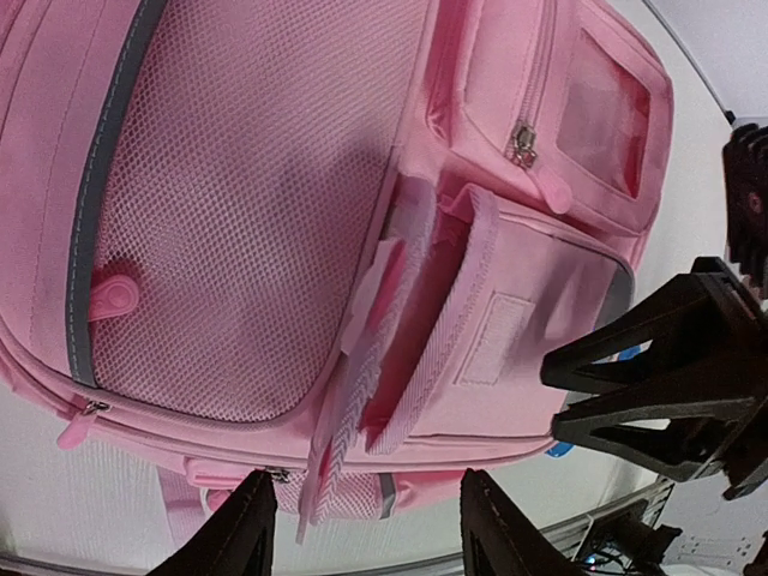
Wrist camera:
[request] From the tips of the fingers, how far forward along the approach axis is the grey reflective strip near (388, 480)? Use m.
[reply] 0.099 metres
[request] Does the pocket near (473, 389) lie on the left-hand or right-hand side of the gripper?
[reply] right
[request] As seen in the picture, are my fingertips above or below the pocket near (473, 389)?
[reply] below
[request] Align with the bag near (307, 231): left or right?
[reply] left
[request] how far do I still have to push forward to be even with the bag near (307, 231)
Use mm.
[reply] 68 millimetres
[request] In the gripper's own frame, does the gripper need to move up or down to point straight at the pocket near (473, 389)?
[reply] down
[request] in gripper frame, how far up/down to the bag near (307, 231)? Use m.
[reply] up 0.043 metres
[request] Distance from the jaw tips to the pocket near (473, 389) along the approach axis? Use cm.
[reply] 7.3 centimetres
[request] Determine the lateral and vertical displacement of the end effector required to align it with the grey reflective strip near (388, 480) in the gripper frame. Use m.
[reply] right 0.008 metres and down 0.130 metres
